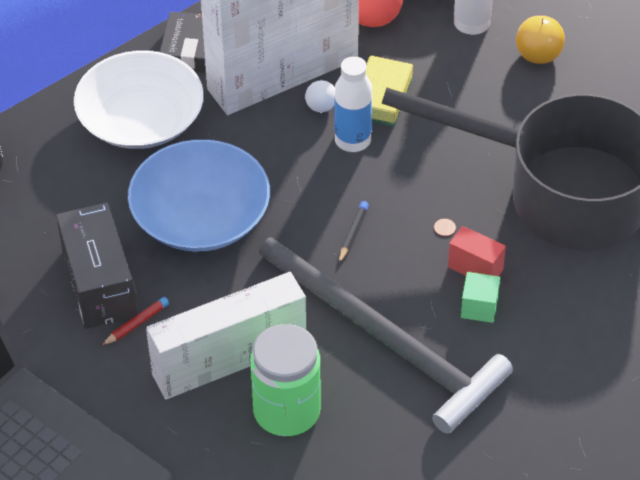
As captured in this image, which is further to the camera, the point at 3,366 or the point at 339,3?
the point at 339,3

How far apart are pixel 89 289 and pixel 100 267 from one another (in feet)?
0.108

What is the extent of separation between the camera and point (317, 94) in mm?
2455

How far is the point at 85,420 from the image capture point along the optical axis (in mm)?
2178

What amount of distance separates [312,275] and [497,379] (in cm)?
25.4

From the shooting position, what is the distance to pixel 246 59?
2.424 meters

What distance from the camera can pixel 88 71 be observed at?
8.108ft

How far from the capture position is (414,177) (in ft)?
7.922

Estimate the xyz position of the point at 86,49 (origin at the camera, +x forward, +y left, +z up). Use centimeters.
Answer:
(369.1, 44.0, 35.9)

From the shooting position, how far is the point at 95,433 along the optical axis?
2167 mm

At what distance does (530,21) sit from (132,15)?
139.8 cm

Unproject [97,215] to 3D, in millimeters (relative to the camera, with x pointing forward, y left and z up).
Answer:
(2286, 260, 29)

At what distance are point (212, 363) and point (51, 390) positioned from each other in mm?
184

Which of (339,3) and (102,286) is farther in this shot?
(339,3)

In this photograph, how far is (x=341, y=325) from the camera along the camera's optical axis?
227.3cm

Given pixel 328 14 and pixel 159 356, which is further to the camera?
pixel 328 14

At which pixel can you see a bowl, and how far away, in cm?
(138, 99), 249.4 cm

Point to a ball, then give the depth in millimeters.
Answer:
(320,96), 2454 millimeters

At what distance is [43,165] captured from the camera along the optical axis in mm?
2430
